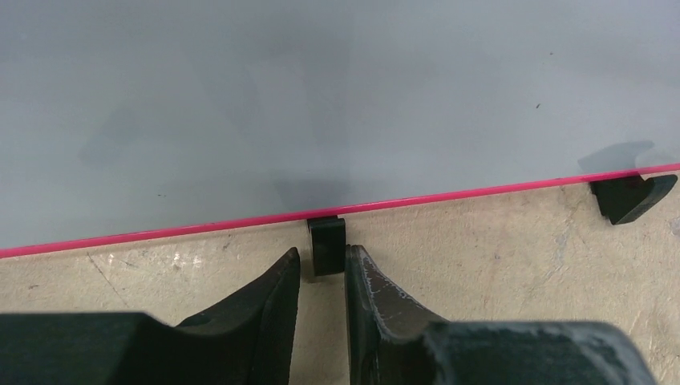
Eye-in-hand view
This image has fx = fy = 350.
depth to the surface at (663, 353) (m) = 0.166
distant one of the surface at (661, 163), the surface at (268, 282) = surface at (661, 163)
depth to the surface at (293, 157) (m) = 0.144
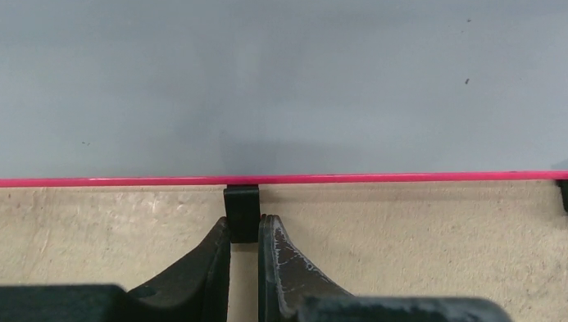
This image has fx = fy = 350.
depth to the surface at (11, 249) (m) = 0.151
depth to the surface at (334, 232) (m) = 0.158
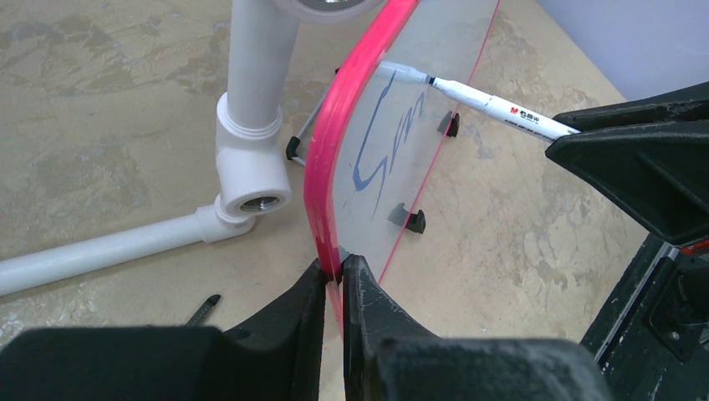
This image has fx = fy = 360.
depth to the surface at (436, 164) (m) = 0.448
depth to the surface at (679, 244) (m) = 0.179
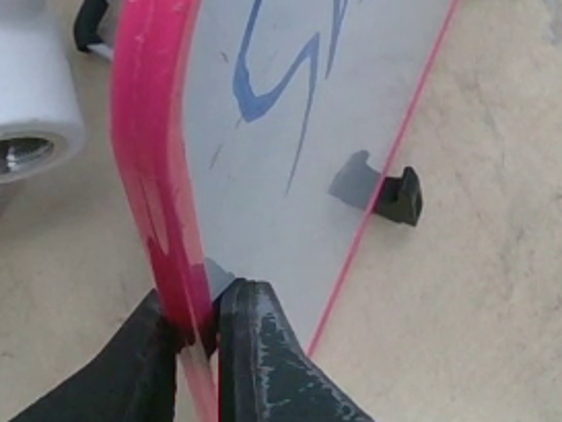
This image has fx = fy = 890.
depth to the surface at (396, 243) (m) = 0.404
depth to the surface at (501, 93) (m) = 0.450
